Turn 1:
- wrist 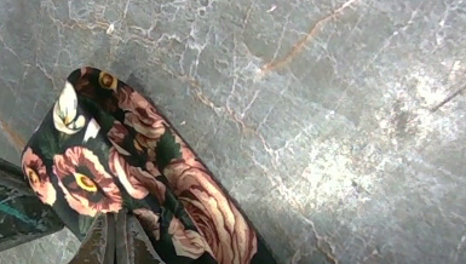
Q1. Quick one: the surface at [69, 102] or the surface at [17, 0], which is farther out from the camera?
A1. surface at [17, 0]

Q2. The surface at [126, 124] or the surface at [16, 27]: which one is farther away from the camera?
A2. surface at [16, 27]

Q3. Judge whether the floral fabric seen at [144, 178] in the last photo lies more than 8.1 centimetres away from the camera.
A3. Yes.

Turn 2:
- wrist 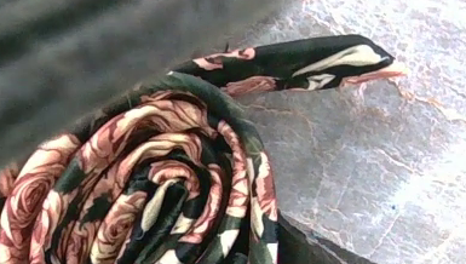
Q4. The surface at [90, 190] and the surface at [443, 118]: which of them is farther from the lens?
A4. surface at [443, 118]

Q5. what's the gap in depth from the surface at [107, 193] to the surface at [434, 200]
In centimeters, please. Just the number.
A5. 5.3

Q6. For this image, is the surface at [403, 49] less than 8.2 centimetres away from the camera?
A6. No.

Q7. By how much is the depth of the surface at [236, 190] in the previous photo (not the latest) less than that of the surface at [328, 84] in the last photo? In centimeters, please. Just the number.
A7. 2.7

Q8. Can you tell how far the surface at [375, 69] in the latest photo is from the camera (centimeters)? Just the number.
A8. 16.6

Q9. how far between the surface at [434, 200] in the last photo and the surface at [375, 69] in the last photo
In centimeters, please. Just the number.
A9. 4.3

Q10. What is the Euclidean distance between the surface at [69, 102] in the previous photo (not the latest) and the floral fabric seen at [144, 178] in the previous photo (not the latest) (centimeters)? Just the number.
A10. 3.0

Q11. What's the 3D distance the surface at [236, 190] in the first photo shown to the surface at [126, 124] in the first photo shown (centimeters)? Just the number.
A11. 3.6

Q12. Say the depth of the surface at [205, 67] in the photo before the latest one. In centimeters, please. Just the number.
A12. 14.7

